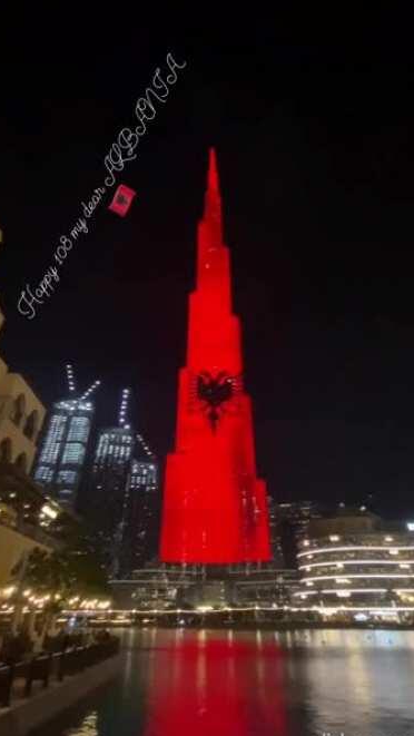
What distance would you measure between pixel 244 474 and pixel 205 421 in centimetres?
754

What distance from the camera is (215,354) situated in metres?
58.7

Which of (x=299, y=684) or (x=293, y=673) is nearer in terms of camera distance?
(x=299, y=684)

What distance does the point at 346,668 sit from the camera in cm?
2325

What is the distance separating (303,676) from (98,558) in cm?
3993

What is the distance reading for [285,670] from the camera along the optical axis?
22293mm

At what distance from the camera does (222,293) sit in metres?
60.9

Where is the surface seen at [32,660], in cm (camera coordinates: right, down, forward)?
(-486, 817, 1356)

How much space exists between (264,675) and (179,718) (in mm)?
9752

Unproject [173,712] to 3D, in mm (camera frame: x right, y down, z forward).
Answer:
(-932, 9463, 13325)

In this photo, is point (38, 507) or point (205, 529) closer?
point (38, 507)

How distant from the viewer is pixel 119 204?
2527 centimetres

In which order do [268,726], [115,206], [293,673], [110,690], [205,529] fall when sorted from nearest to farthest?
1. [268,726]
2. [110,690]
3. [293,673]
4. [115,206]
5. [205,529]

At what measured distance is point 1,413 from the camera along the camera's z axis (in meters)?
29.7

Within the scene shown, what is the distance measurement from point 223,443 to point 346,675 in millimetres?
35513

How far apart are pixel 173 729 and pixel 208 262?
56845 millimetres

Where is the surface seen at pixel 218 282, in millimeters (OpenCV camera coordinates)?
(1498, -10893, 61790)

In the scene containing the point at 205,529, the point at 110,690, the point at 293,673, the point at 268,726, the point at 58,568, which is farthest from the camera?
the point at 205,529

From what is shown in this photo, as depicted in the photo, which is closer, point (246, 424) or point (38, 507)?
point (38, 507)

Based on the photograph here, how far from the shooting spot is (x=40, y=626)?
132 feet

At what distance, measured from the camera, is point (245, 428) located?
2262 inches

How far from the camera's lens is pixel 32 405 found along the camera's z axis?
3533cm

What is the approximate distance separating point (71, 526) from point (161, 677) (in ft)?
64.9
